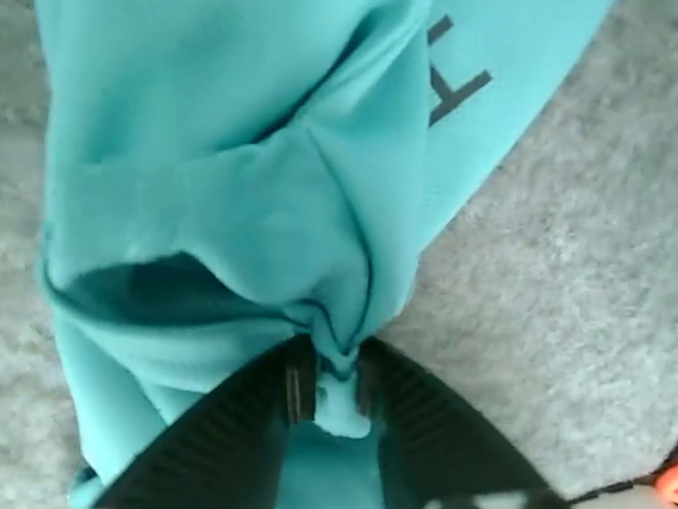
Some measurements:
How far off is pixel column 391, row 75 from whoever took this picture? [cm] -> 11 centimeters.
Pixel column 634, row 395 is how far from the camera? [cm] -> 19 centimeters.
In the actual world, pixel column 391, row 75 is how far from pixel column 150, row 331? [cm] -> 8 centimeters.
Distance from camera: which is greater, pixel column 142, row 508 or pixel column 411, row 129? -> Pixel column 411, row 129.
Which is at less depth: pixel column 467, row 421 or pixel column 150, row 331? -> Pixel column 467, row 421.
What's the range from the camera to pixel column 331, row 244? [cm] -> 12 centimeters.
